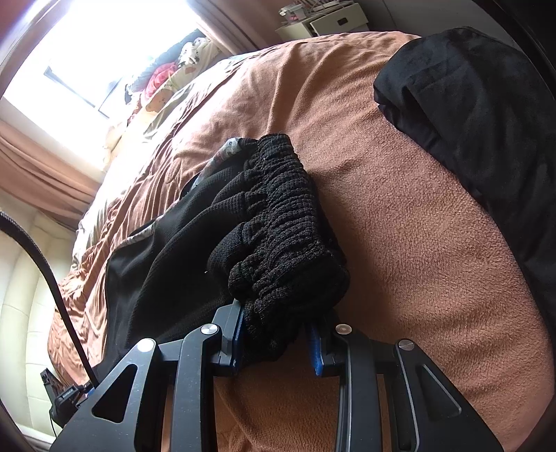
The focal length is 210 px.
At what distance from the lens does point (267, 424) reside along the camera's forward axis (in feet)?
0.354

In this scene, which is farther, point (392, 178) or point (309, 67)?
point (309, 67)

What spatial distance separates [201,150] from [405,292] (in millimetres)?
346

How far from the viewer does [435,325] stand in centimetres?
8.1

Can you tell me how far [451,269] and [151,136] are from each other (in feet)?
4.362

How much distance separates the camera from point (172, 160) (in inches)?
15.88

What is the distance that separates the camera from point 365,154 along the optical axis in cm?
15.3

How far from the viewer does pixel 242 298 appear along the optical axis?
0.097 m

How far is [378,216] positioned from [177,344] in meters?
0.128

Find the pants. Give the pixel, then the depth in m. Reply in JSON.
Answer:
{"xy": [278, 222], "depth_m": 0.104}

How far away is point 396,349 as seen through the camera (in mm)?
63

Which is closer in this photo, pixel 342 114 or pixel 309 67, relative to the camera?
pixel 342 114

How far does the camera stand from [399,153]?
0.134 metres

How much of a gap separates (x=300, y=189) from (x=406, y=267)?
0.234 ft

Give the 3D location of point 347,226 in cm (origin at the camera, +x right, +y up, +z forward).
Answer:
(4.8, 0.7, 13.9)

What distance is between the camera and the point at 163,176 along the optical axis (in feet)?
1.286

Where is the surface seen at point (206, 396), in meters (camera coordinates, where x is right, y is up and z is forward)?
(-0.019, -0.045, 0.048)

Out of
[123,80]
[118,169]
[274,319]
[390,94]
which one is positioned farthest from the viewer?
[123,80]

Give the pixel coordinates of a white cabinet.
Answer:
[333,21]
